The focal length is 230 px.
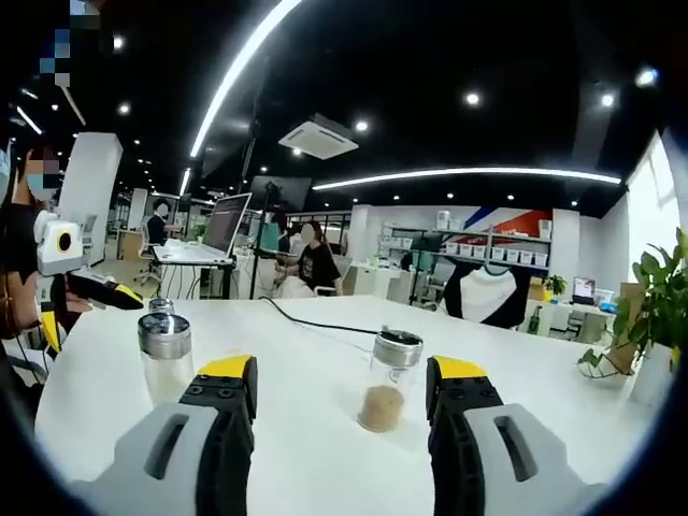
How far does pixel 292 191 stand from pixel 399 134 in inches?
87.76

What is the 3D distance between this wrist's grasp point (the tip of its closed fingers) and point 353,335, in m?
0.451

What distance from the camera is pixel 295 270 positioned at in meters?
2.386

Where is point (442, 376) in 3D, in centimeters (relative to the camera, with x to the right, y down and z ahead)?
(4.3, 5.0, 8.0)

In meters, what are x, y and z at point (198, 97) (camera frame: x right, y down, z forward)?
(-2.094, -2.350, 2.176)

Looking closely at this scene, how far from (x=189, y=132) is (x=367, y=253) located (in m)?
5.029

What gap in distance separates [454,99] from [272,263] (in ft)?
9.462

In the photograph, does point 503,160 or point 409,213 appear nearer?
point 503,160

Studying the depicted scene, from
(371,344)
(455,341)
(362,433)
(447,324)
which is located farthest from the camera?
(447,324)

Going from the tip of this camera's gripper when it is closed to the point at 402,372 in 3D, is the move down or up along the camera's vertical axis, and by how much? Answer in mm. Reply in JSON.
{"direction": "down", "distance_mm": 65}

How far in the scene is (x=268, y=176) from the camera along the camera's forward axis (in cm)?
205.2

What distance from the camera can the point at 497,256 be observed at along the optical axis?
3848mm

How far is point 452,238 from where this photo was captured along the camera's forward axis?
4.870m

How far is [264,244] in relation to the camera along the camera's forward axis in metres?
1.930

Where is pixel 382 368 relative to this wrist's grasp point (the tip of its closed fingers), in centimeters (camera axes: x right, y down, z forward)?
(3.2, 6.2, 9.3)

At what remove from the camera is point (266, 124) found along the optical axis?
10.318ft

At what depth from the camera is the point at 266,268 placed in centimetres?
219.3

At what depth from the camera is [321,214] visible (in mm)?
6174

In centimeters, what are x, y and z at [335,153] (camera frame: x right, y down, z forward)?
(-9.8, -170.3, 340.6)

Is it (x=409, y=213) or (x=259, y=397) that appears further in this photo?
(x=409, y=213)

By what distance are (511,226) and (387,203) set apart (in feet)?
11.071

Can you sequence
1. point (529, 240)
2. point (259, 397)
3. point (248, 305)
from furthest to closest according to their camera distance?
1. point (529, 240)
2. point (248, 305)
3. point (259, 397)

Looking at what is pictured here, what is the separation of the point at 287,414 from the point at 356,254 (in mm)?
5597

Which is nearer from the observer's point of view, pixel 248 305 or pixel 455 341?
pixel 455 341

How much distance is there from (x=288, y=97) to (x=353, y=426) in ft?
11.041

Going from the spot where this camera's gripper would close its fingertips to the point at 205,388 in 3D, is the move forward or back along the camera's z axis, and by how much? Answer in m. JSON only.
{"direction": "back", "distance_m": 0.065}

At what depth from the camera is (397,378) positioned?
0.212 metres
